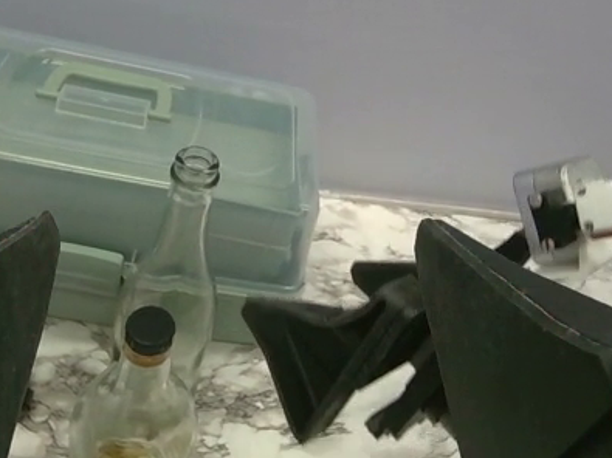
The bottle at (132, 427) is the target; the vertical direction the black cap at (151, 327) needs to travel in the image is down.
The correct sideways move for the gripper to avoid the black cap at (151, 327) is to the right.
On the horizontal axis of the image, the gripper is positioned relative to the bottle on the right.
